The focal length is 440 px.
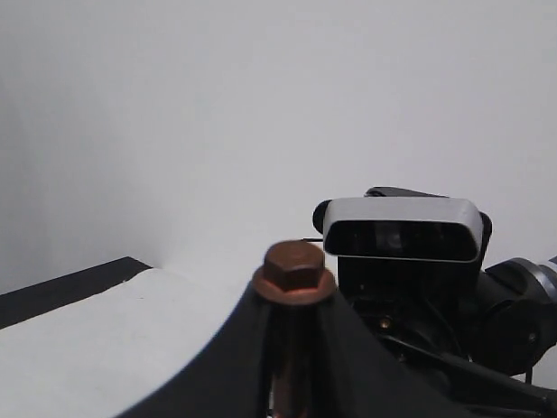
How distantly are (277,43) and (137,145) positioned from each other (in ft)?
1.114

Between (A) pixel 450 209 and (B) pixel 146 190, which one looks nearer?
(A) pixel 450 209

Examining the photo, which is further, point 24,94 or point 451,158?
point 24,94

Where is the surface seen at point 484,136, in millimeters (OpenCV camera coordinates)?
(283, -100, 611)

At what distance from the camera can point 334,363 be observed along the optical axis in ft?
0.263

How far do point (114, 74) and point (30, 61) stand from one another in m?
0.213

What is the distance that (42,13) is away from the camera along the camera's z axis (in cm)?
87.4

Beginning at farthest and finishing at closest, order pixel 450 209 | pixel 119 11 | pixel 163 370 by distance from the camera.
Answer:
pixel 119 11 > pixel 163 370 > pixel 450 209

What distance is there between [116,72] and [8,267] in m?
0.546

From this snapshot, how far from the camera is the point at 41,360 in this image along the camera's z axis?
557mm

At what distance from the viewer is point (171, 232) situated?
870 millimetres

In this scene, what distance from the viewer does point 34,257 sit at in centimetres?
101.6

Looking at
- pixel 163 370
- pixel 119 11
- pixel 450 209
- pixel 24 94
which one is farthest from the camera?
pixel 24 94

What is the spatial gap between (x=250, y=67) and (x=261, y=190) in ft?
0.680

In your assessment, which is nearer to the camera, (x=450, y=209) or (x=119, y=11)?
(x=450, y=209)

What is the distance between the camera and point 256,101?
739 mm

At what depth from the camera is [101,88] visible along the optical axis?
856mm

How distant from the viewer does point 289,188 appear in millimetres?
752

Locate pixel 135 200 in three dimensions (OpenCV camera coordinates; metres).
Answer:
(-0.281, -0.016, 0.885)

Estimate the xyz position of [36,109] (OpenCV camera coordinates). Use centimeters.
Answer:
(-50.0, -20.6, 92.6)

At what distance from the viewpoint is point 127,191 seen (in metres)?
0.886

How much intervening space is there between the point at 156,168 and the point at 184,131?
98mm

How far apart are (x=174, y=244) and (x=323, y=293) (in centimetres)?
80.0
